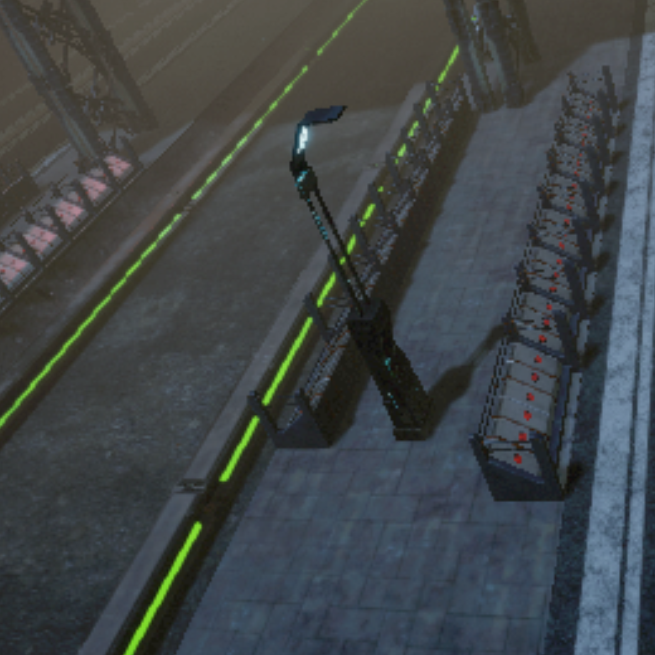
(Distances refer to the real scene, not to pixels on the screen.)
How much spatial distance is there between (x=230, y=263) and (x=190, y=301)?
4.84 feet

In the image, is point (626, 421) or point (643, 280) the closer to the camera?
point (626, 421)

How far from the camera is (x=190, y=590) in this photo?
14.4 metres

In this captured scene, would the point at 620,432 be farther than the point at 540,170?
No

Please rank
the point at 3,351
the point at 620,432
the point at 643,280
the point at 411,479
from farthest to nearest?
the point at 3,351 > the point at 643,280 > the point at 411,479 > the point at 620,432

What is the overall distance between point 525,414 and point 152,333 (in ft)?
37.4

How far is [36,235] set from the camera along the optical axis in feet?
77.9

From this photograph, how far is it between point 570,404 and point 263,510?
497cm

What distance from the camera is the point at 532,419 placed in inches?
465

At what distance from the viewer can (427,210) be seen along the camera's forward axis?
695 inches

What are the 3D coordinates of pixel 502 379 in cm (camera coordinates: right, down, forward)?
(269, 73, 1224)

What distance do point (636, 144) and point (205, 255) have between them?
11875 mm

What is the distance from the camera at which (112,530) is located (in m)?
16.3

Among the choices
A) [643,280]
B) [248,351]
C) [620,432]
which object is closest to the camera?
[620,432]

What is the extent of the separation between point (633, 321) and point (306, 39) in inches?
970

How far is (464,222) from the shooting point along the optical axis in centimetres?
1708

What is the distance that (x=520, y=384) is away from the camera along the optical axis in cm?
1217

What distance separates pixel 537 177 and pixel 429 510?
8.44m

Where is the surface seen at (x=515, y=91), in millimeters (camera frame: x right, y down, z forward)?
(4869, -6107, 19751)

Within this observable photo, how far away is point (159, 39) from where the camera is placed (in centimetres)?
3890

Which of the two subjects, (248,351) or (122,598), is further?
(248,351)

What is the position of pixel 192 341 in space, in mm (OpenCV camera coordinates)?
(-2918, 130, 19846)

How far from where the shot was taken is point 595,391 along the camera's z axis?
1226cm
